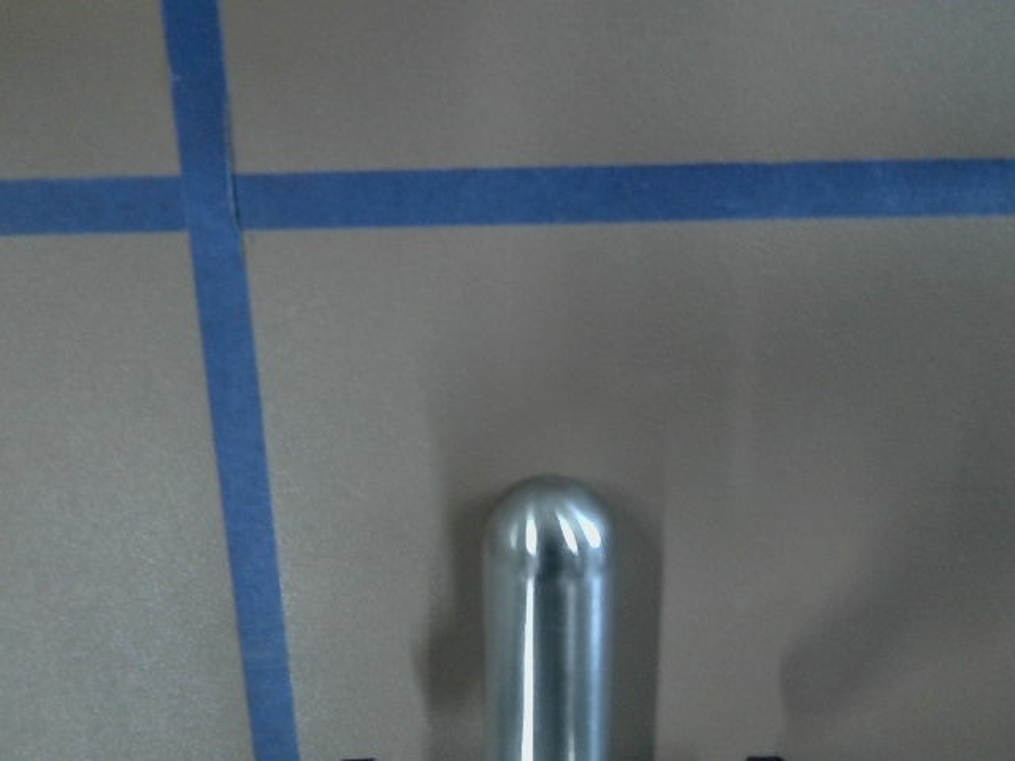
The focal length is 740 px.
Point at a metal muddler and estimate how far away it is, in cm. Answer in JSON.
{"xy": [547, 574], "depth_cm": 13.6}
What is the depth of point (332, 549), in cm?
14.9
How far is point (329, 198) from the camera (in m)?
0.132
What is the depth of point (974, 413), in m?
0.139
